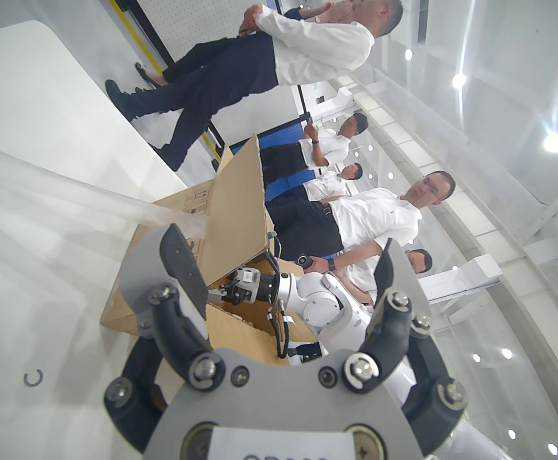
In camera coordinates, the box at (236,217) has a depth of 259 millimetres.
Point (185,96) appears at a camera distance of 1207 millimetres.
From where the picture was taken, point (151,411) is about 61 millimetres away.
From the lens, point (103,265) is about 303 millimetres away.
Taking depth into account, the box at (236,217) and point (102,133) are 336 millimetres apart.
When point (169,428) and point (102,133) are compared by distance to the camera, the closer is point (169,428).
